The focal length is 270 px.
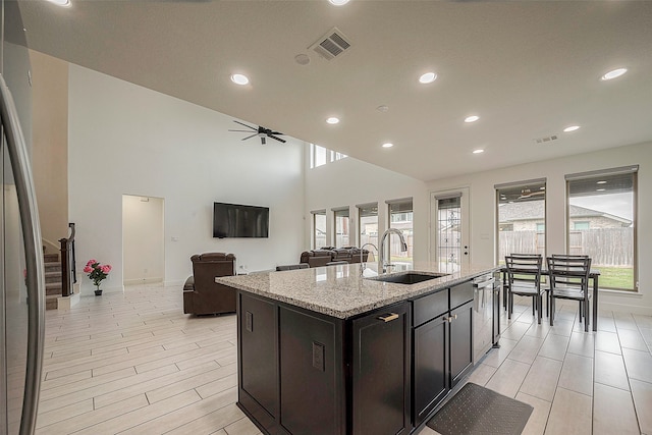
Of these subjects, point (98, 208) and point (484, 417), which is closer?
point (484, 417)

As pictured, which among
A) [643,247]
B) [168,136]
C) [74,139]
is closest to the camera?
[643,247]

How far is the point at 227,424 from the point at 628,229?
19.5 feet

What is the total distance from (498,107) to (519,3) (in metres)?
1.42

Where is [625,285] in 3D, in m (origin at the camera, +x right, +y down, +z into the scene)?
(4.66, 1.06, 4.24)

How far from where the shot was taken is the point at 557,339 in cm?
317

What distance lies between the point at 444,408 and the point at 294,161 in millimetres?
8806

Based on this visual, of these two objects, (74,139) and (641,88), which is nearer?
(641,88)

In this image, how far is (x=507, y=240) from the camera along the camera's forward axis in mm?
5383

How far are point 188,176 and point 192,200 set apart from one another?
635 mm

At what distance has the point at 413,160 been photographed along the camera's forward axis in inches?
187

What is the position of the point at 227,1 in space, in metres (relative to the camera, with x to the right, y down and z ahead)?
(-0.56, -1.23, 1.55)

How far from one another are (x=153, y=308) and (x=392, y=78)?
5044 millimetres

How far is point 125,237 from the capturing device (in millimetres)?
7129

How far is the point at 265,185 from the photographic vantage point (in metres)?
8.94

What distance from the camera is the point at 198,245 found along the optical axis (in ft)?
24.3

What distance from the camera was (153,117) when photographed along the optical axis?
6812mm

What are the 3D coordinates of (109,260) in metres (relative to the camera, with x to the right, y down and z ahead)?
(-4.77, 0.94, 6.00)

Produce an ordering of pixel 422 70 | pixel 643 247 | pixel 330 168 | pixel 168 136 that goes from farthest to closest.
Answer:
pixel 330 168
pixel 168 136
pixel 643 247
pixel 422 70

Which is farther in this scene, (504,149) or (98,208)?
(98,208)

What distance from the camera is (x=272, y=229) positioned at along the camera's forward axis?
29.7ft

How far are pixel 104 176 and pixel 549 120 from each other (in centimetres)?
807

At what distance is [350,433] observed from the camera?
1253mm
